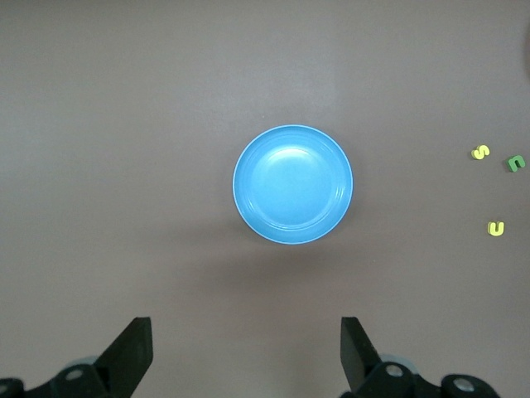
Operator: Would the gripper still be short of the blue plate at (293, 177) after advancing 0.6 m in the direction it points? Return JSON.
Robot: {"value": false}
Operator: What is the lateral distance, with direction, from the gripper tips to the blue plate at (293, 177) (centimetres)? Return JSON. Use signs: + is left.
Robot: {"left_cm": -5.3}
